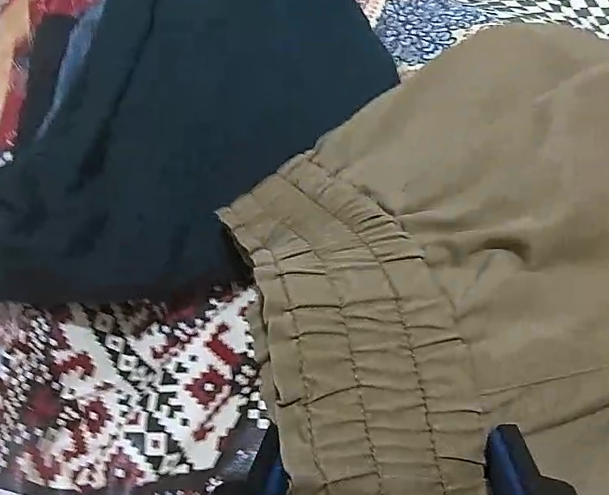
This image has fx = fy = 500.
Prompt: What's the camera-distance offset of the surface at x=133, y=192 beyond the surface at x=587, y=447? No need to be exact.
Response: Close to 149 millimetres.

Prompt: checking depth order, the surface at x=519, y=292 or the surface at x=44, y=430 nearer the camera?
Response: Pretty sure it's the surface at x=519, y=292.

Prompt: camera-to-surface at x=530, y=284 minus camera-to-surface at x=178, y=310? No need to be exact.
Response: Around -130 millimetres, I think.

